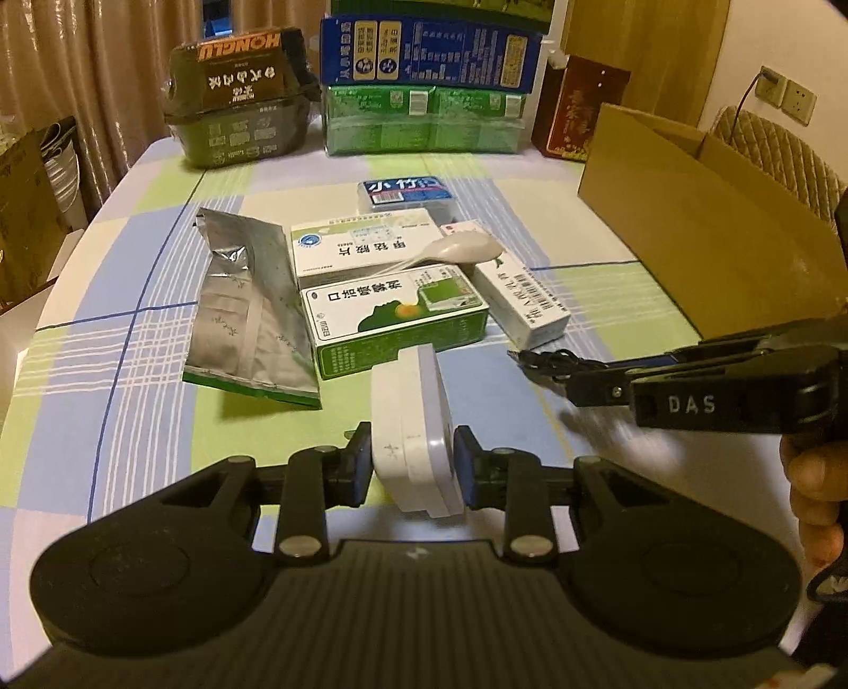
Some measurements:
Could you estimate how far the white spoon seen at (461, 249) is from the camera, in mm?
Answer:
282 millimeters from the camera.
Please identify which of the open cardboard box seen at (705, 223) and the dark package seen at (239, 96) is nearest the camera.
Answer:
The open cardboard box is nearer.
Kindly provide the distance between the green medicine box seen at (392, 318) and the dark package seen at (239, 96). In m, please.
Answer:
My estimate is 0.348 meters.
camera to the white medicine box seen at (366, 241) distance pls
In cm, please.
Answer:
Somewhere near 29.6 centimeters.
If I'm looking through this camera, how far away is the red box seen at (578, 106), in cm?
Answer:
Approximately 44.6 centimeters.
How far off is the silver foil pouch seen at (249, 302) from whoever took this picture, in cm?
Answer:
21.6 centimeters from the camera.
